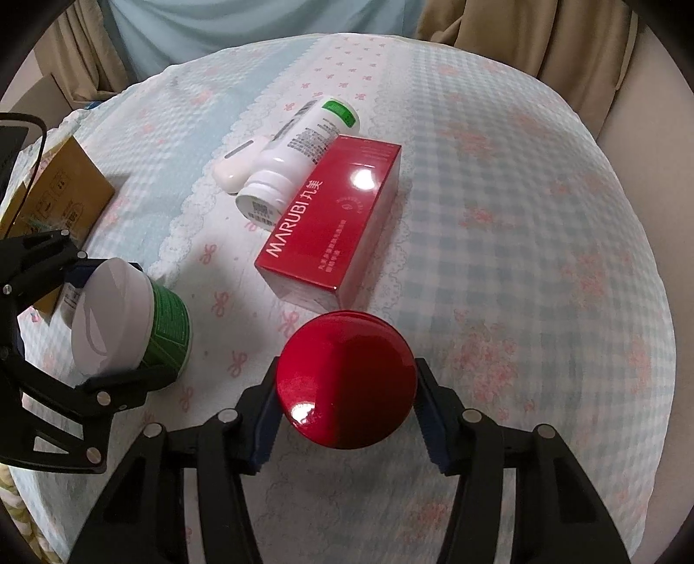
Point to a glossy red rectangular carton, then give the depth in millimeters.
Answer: (334, 221), 115 mm
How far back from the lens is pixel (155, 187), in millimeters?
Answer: ~193 mm
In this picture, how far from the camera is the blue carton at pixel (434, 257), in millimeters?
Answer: I can't spot any blue carton.
